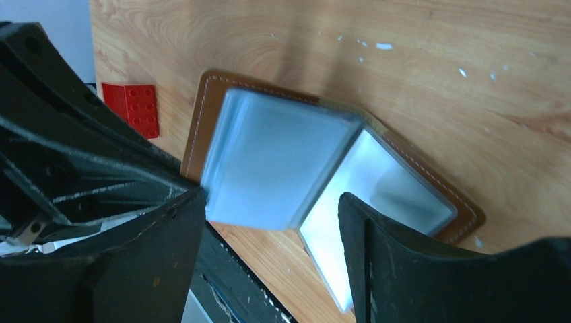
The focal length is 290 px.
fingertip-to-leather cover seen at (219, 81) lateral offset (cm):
left 2.2
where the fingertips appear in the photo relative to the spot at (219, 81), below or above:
below
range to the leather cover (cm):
12.7
